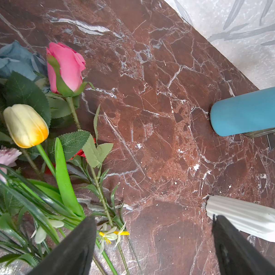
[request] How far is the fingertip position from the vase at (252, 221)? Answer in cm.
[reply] 31.0 cm
